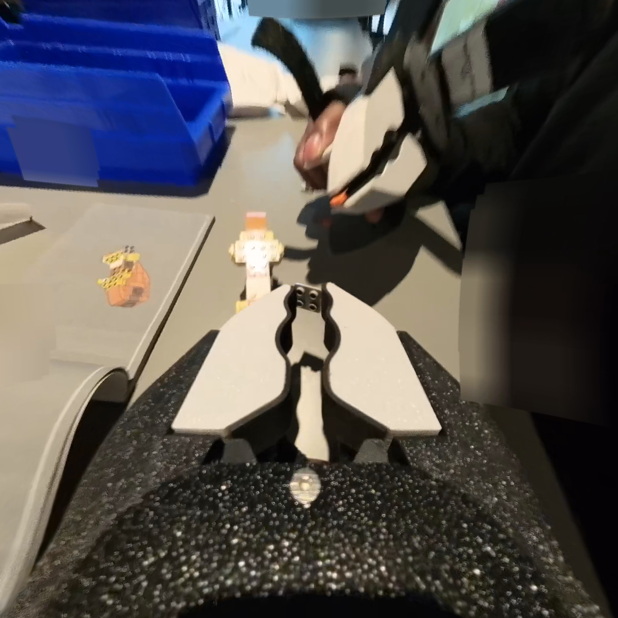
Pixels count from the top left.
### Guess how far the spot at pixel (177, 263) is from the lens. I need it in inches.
9.1in or so.

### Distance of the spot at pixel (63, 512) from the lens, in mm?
Depth: 130mm.

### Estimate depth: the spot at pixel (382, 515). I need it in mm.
I'd say 45mm.

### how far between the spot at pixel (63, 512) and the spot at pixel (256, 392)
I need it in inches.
Roughly 5.7in in a straight line.

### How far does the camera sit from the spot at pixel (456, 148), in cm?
Roughly 26.5cm from the viewpoint.

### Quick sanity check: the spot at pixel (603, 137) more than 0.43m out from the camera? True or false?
false

